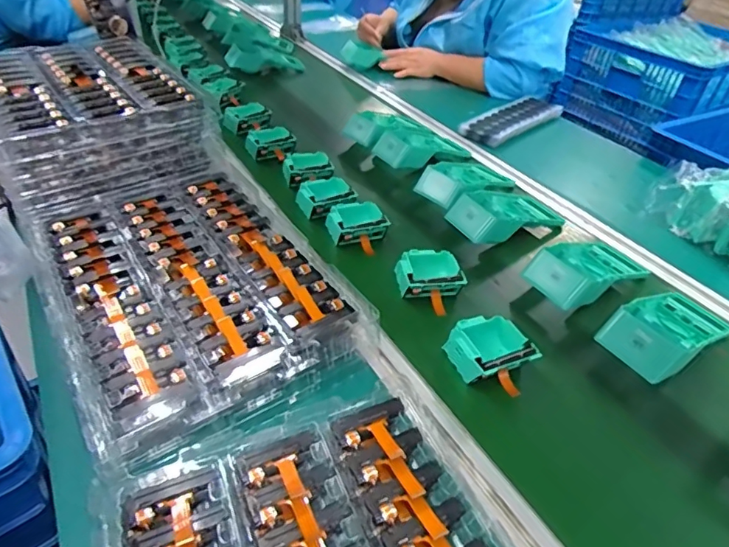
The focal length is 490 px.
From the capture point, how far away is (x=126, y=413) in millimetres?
409

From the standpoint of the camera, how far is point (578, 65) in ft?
5.913

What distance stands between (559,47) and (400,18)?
436 mm

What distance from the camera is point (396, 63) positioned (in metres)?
1.271

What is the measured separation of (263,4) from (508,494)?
1.934m

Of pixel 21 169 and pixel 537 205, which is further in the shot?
pixel 537 205

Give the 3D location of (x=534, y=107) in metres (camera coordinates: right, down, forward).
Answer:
(0.389, -0.380, 1.130)

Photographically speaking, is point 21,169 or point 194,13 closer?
point 21,169

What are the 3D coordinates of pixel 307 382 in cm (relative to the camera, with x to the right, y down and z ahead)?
(-5.6, 10.6, 48.2)

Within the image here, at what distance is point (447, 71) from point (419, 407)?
1.034m

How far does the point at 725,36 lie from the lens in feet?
6.526

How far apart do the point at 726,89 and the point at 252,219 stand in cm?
183.8

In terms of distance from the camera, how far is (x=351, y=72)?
1313 millimetres

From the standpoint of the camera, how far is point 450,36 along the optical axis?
1.245 metres

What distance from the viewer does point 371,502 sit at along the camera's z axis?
37.9 centimetres

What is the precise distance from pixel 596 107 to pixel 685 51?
39.8cm

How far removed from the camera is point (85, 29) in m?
1.195

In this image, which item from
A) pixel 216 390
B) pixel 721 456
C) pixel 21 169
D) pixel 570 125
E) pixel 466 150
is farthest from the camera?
pixel 570 125

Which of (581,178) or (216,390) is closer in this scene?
(216,390)

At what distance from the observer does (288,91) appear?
1323 millimetres

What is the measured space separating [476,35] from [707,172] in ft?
2.193

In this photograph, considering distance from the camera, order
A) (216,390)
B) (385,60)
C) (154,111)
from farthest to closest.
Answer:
(385,60) → (154,111) → (216,390)

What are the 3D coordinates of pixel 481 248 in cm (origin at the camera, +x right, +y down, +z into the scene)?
(17.2, -3.7, 72.7)
